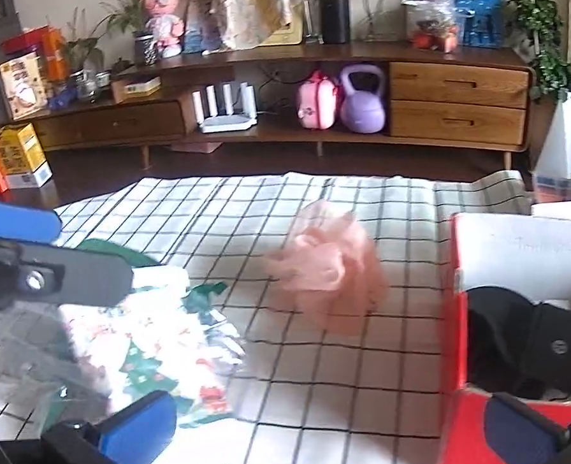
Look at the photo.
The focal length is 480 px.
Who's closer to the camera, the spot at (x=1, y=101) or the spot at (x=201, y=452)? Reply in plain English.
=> The spot at (x=1, y=101) and the spot at (x=201, y=452) differ in depth, and the closer of them is the spot at (x=201, y=452).
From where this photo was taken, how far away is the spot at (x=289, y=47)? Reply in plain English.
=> The spot at (x=289, y=47) is at a depth of 1.81 m.
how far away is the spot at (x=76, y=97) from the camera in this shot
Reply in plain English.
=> The distance from the camera to the spot at (x=76, y=97) comes out to 2.07 m.
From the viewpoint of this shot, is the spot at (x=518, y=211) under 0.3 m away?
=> no
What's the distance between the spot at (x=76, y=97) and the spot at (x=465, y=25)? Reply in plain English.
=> The distance from the spot at (x=76, y=97) to the spot at (x=465, y=25) is 1.74 m.
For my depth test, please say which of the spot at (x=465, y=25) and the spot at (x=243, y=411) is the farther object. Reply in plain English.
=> Between the spot at (x=465, y=25) and the spot at (x=243, y=411), the one lying at greater depth is the spot at (x=465, y=25).
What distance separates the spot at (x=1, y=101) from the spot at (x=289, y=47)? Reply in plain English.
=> The distance of the spot at (x=1, y=101) from the spot at (x=289, y=47) is about 1.52 m.
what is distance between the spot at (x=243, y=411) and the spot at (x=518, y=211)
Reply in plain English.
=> Between the spot at (x=243, y=411) and the spot at (x=518, y=211), the distance is 0.42 m.
